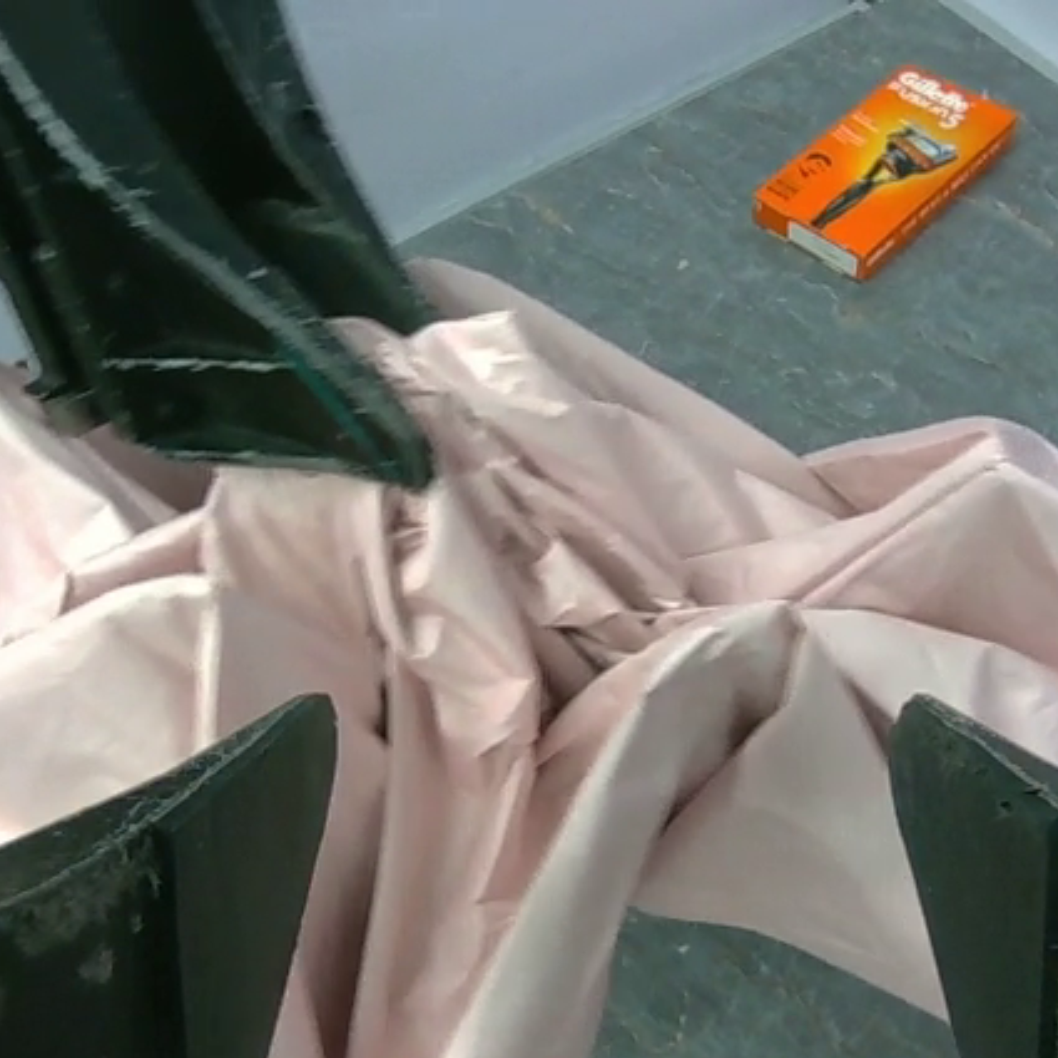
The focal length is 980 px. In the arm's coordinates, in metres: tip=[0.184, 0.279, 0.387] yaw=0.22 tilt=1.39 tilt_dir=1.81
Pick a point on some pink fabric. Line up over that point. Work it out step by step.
Pink fabric: at (26, 646)
Spot straight below the gripper: (634, 792)
Error right in the image ~ -0.131 m
Error up in the image ~ 0.037 m
Image right, in the arm's axes = (cos(yaw), sin(yaw)) = (cos(0.22), sin(0.22)) = (0.976, 0.218)
Image up, in the arm's axes = (-sin(yaw), cos(yaw)) = (-0.218, 0.976)
Move = error right * image right + error up * image up = -0.131 * (0.976, 0.218) + 0.037 * (-0.218, 0.976) = (-0.136, 0.008) m
Goal = tip + move = (0.184, 0.279) + (-0.136, 0.008) = (0.048, 0.287) m
Distance to move = sqrt((-0.136)**2 + 0.008**2) = 0.136 m
Lined up before moving (within 0.02 m)? 0.136 >= 0.02, so no
